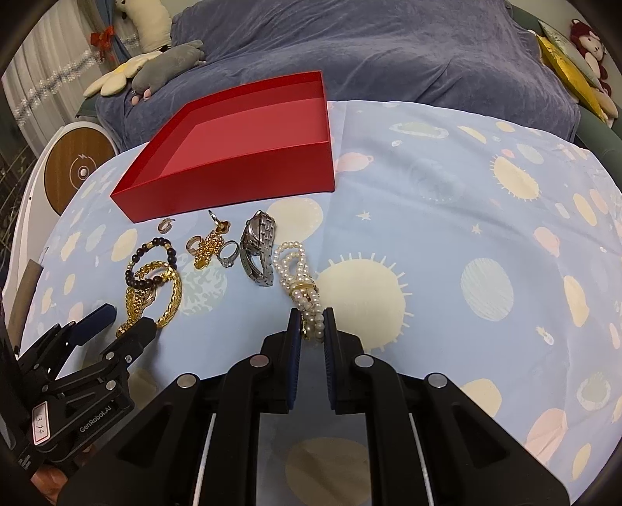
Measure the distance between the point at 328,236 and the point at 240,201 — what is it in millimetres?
90

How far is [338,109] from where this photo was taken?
291mm

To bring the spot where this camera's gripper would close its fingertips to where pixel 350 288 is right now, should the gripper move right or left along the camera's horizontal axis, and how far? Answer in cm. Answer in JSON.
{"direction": "right", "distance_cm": 2.4}

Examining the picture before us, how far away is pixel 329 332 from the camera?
0.098 metres

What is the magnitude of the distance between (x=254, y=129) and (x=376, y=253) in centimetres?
25.1

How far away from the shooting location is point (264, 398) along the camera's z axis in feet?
0.213

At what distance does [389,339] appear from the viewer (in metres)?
0.129

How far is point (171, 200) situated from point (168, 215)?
26mm

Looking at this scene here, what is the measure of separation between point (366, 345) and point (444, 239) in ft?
0.317

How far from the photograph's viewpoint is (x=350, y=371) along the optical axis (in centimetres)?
7.5

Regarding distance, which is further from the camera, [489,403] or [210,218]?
[210,218]

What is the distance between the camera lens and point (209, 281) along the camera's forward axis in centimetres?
17.0

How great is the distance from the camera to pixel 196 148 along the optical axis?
0.296 m

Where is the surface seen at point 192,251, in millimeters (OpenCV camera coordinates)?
(-101, -1, 186)

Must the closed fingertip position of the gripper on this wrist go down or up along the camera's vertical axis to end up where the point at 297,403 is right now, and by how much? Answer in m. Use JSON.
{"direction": "down", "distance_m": 0.048}

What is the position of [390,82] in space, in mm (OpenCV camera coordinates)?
(246, -531, 579)

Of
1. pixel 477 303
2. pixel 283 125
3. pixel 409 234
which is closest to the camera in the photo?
pixel 477 303

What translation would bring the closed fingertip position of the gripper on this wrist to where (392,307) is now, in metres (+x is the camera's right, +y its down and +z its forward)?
(0.049, -0.003, 0.010)

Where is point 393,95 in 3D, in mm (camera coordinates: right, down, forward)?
(258, -496, 604)

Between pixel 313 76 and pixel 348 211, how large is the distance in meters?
0.266

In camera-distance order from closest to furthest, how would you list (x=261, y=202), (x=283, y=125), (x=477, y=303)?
(x=477, y=303), (x=261, y=202), (x=283, y=125)

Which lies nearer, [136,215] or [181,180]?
[181,180]

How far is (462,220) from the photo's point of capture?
16.4cm

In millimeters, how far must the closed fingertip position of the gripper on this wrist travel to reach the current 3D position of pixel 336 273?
40

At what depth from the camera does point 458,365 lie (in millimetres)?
111

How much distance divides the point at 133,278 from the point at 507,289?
12.39 inches
